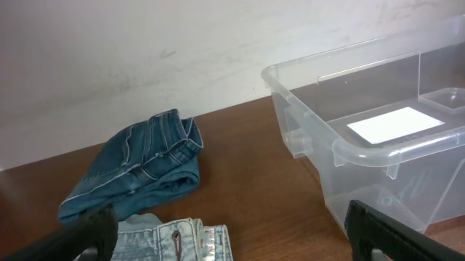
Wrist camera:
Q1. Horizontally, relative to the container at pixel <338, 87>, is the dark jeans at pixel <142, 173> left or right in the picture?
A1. Left

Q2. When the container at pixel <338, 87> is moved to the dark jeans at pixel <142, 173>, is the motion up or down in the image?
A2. Down

